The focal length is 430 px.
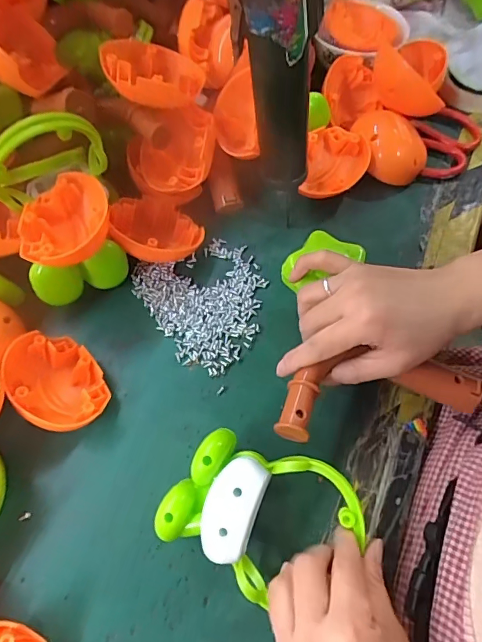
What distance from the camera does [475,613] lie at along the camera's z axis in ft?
0.73

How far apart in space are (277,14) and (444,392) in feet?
0.90

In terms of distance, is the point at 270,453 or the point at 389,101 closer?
the point at 270,453

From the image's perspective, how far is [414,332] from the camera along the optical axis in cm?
28.5

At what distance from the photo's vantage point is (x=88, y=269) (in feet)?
1.27

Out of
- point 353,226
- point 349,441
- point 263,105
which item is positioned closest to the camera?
point 263,105

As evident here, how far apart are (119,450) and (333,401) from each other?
0.601 feet

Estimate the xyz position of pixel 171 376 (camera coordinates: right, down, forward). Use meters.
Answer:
(-0.061, 0.049, 0.379)

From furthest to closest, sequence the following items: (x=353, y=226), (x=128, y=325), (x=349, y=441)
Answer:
(x=353, y=226) > (x=128, y=325) > (x=349, y=441)

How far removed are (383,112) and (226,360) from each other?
317mm

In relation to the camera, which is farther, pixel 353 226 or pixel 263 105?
pixel 353 226

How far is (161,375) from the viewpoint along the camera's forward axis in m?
0.38

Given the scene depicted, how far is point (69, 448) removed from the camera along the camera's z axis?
360 millimetres

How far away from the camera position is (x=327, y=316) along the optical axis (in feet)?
1.00

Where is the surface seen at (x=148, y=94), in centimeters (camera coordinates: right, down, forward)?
(-7.8, -19.3, 36.8)

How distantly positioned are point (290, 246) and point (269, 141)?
0.12 m

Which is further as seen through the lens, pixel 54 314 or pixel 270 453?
pixel 54 314

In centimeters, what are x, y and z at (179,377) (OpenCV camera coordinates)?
(-5.3, 4.9, 37.8)

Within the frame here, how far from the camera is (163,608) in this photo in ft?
0.99

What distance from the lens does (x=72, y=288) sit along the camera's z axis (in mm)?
382

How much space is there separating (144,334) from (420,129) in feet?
1.23

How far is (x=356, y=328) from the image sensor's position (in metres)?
0.28

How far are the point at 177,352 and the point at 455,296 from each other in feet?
0.74
